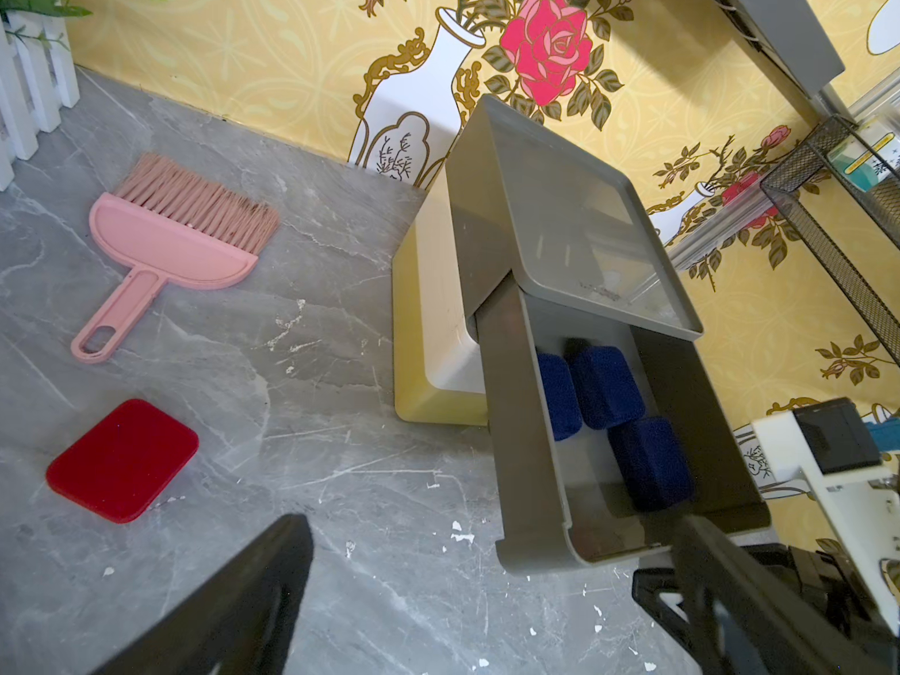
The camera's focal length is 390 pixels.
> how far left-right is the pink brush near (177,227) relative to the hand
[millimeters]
277 left
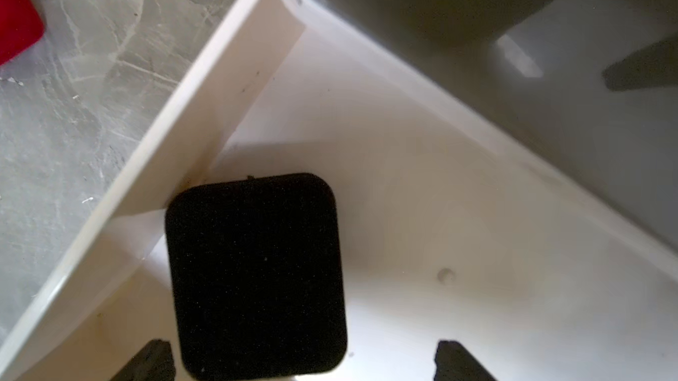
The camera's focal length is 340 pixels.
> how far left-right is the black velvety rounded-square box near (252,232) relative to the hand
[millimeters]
14 left
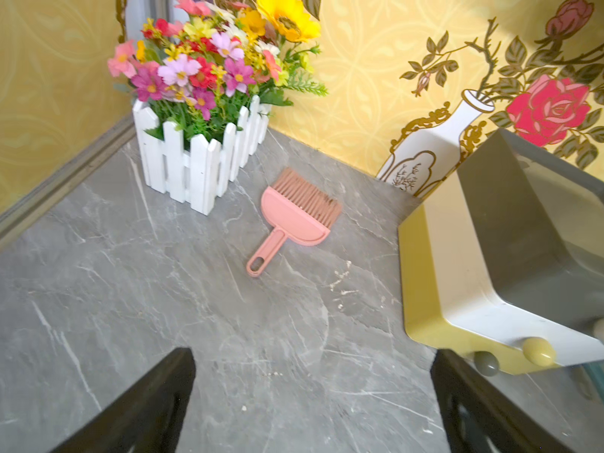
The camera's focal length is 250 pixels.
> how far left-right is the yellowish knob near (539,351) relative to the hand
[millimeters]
252 right
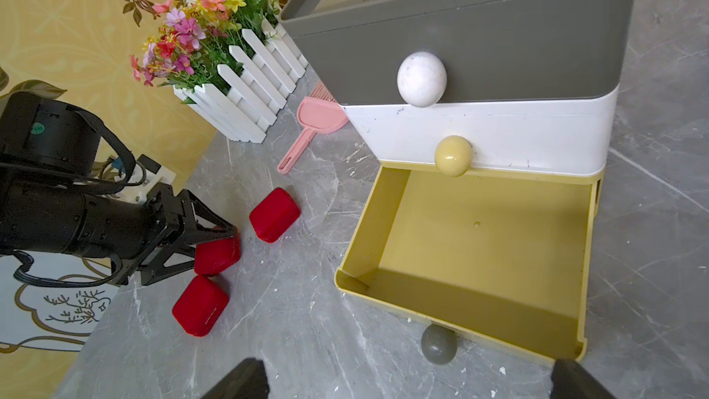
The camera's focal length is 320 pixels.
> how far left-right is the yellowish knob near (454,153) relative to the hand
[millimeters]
37 right
